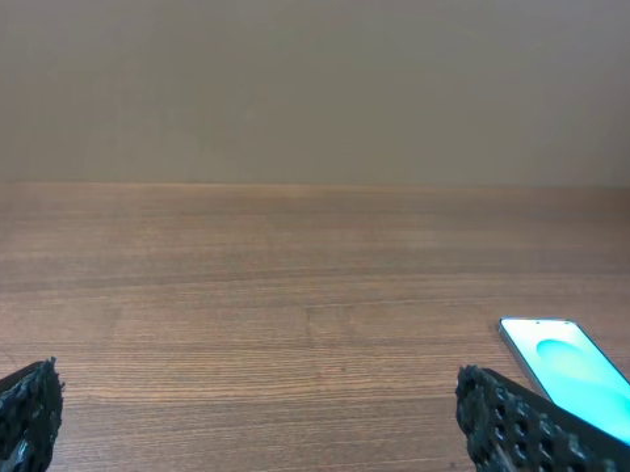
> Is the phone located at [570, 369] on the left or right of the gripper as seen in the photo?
right
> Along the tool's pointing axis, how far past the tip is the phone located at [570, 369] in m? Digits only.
0.178
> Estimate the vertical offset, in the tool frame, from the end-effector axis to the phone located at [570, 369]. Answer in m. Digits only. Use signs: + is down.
0.163
